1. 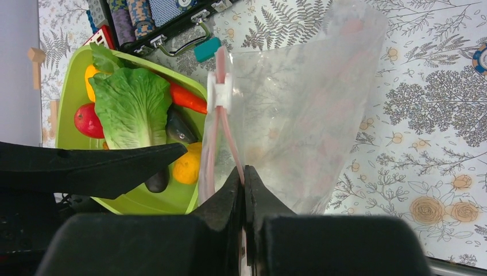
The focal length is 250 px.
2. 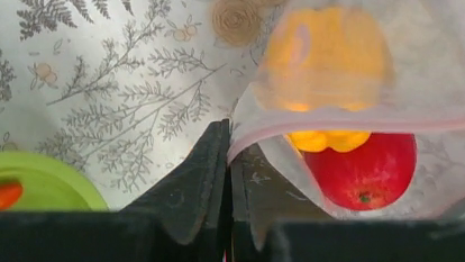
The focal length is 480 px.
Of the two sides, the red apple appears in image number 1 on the left.
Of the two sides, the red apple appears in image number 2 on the right.
